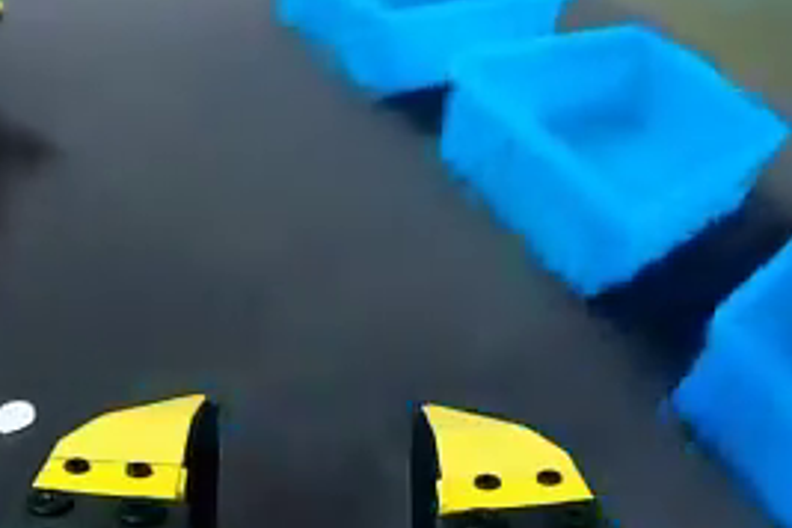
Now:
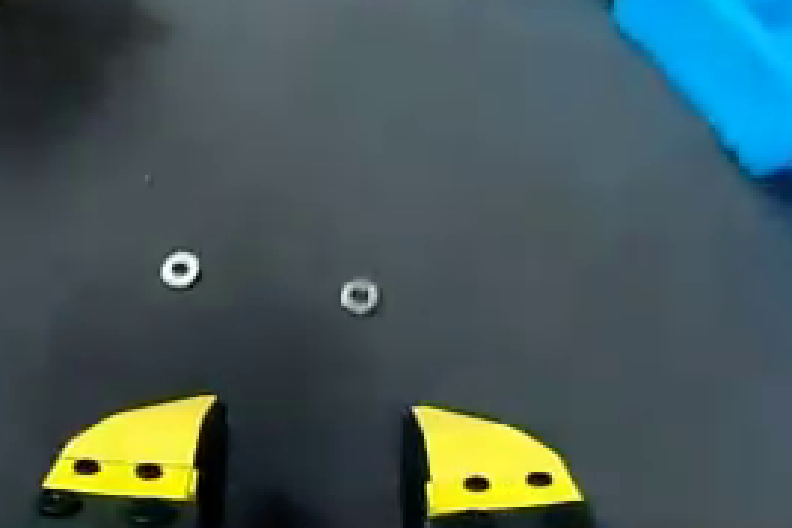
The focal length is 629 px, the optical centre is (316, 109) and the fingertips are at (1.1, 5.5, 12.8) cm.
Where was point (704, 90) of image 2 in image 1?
[527, 218]
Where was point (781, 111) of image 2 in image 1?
[602, 235]
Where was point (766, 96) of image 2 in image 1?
[587, 222]
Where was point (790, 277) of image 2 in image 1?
[622, 393]
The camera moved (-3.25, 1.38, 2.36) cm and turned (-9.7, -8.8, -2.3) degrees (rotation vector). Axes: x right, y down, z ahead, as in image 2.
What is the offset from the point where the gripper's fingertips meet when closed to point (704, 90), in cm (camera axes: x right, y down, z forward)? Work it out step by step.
Same point in image 1: (527, 218)
Lens distortion: too large to triangulate
Depth by eye ~ 22.2 cm
Right of the camera ~ 15.9 cm
Down from the camera ~ -0.8 cm
Offset = (right, down, depth) - fingertips = (15.9, -0.8, 22.2) - (1.1, 5.5, 12.8) = (14.8, -6.3, 9.4) cm
Would the fingertips close on that exact spot? no
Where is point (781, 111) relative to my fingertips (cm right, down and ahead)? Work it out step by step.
Same point in image 1: (602, 235)
Lens distortion: too large to triangulate
Depth by eye ~ 18.4 cm
Right of the camera ~ 17.0 cm
Down from the camera ~ 0.1 cm
Offset = (right, down, depth) - fingertips = (17.0, 0.1, 18.4) - (1.1, 5.5, 12.8) = (15.9, -5.4, 5.6) cm
Would the fingertips close on that exact spot? no
